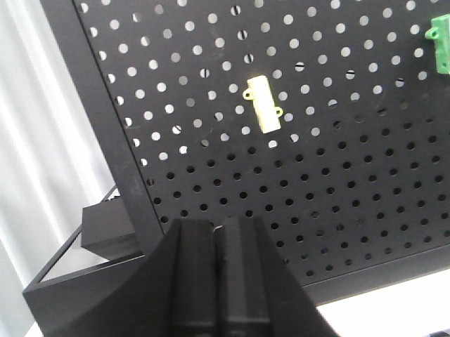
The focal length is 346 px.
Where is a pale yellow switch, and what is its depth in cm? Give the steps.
Location: (263, 105)
Edge pixels: (251, 79), (275, 129)
Span in pixels = sqrt((275 - 251)^2 + (129 - 79)^2) = 55 px
Actual span ≈ 3.8 cm
Depth = focal length * actual span / span in pixels = 346 * 3.8 / 55 = 23.9 cm
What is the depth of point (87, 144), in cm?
97.2
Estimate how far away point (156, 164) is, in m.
0.253
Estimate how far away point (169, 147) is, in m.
0.250
